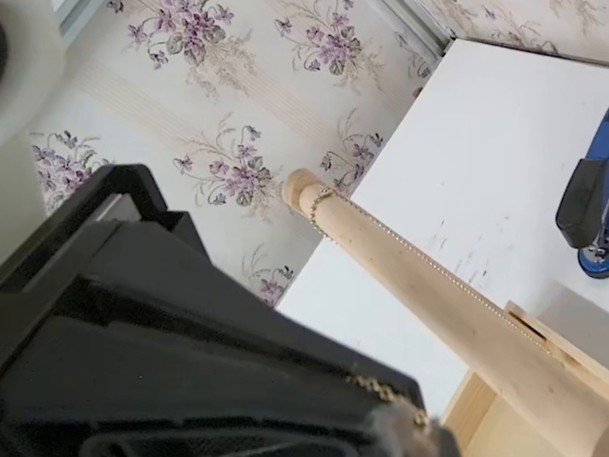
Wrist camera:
Question: how far away is the spot at 133,427 from the camera in this shot
A: 9.9 inches B: 5.0 inches C: 7.0 inches
Answer: B: 5.0 inches

Question: how far away is the spot at 500,150 from the camera in this shot
A: 23.1 inches B: 5.5 inches C: 47.3 inches D: 11.3 inches
Answer: A: 23.1 inches

Question: how far away is the spot at 401,27 from the camera in this shot
A: 32.2 inches B: 46.1 inches
Answer: A: 32.2 inches

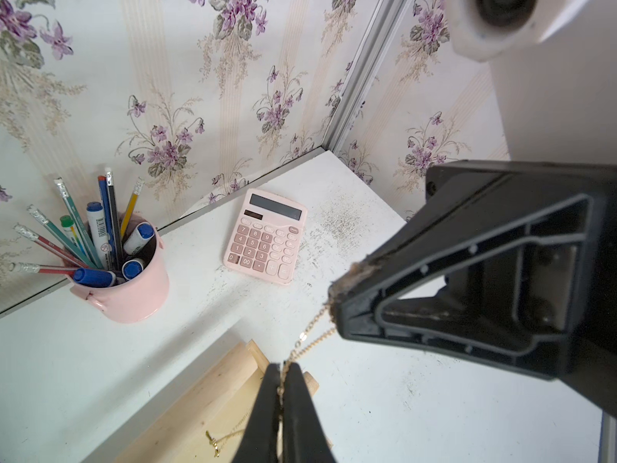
Question: how far away is the spot at 201,240 from the camera in this shot
A: 32.6 inches B: 17.0 inches C: 8.8 inches D: 62.6 inches
Answer: B: 17.0 inches

Question: how far away is the spot at 323,280 from the camera in this shot
A: 34.2 inches B: 5.4 inches C: 18.5 inches D: 10.0 inches
Answer: C: 18.5 inches

Question: how far away is the spot at 581,151 from the camera in this shot
A: 1.9 inches B: 4.1 inches
Answer: B: 4.1 inches

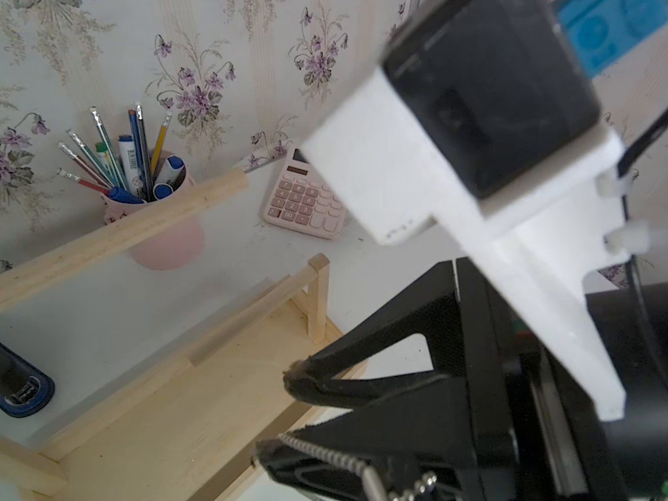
Question: how far away is the spot at 163,18 from the camera in this shot
A: 11.3 inches B: 34.4 inches C: 19.7 inches D: 6.5 inches
Answer: C: 19.7 inches

Question: how far away is the spot at 313,313 from the camera in this shot
A: 48.2 inches B: 29.5 inches C: 18.0 inches D: 11.0 inches
Answer: C: 18.0 inches

Question: how far away is the spot at 525,227 from the camera in this shot
A: 4.6 inches B: 3.0 inches C: 7.1 inches
Answer: B: 3.0 inches

